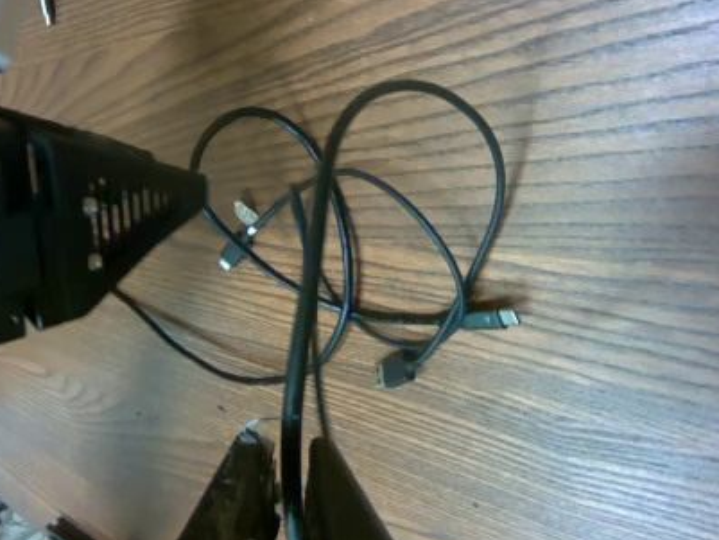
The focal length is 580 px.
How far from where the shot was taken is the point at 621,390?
0.25 meters

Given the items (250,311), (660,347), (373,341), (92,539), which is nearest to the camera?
(660,347)

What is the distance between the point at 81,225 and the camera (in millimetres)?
192

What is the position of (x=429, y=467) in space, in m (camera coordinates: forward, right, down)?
(0.318, 0.036, 0.105)

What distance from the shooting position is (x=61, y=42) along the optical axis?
394 mm

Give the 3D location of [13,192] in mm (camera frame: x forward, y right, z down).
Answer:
(180, -114, -25)

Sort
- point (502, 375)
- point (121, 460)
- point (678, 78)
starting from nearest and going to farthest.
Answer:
point (678, 78), point (502, 375), point (121, 460)

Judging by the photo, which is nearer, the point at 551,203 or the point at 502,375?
the point at 551,203

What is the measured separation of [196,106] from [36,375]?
403 mm

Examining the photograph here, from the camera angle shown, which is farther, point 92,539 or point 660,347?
point 92,539

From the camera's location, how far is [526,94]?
234 mm

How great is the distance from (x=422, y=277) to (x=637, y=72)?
0.12m

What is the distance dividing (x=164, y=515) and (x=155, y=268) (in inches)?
9.53

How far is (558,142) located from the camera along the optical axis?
0.23 meters

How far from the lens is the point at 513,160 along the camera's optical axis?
245mm

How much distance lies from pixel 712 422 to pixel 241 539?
0.739 feet

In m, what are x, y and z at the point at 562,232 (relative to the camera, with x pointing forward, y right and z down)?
(0.243, 0.081, -0.015)

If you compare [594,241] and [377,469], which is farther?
[377,469]

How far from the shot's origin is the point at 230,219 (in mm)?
350

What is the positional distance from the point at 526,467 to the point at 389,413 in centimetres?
7.4

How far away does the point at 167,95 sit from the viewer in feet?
1.14

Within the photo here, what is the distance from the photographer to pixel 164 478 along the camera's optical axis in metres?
0.49

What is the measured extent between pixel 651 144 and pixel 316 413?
0.23 meters
